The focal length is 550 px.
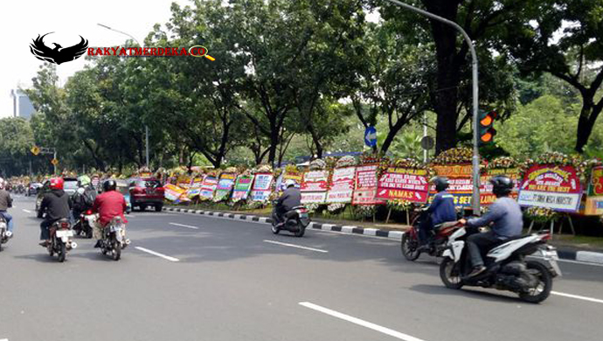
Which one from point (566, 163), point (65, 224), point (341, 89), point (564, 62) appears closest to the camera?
point (65, 224)

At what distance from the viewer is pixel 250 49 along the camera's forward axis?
26.2m

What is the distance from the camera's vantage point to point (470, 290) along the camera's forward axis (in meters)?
7.47

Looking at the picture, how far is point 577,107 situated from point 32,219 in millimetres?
32893

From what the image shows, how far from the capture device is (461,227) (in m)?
7.86

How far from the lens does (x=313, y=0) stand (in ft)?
71.4

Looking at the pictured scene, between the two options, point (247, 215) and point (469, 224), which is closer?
point (469, 224)

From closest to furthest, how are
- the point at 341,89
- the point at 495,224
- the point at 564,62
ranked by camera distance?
the point at 495,224, the point at 564,62, the point at 341,89

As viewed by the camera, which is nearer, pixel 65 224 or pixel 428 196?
pixel 65 224

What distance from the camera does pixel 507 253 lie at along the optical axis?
677cm

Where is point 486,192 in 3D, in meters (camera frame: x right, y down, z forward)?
(4.90, 0.59, 14.70)

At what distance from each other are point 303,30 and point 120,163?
34382mm

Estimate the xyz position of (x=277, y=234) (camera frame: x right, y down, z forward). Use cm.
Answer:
(-66, 176, 1520)

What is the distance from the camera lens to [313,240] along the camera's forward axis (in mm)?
13797

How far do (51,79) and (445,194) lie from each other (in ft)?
166

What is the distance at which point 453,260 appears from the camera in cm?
759

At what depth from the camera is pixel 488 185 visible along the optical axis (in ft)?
48.1

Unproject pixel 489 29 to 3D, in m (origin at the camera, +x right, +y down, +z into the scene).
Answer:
(6.67, -5.00, 19.62)

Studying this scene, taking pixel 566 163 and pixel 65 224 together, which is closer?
pixel 65 224

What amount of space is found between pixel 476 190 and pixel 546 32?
35.1ft

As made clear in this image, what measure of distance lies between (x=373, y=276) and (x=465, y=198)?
7.57 metres

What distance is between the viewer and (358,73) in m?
24.9

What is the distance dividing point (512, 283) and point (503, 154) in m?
12.8
